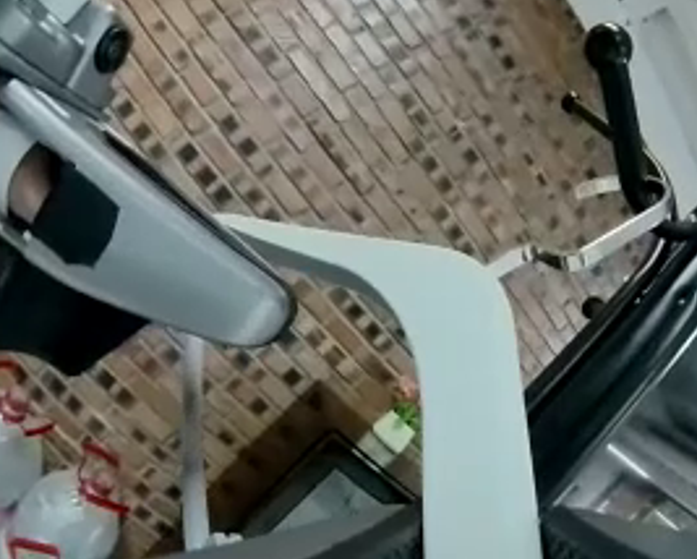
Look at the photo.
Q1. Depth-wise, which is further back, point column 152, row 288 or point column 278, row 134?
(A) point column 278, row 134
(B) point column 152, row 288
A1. (A)

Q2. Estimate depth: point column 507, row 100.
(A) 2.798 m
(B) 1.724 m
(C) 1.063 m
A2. (C)

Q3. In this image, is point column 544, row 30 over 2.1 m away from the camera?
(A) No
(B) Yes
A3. (A)

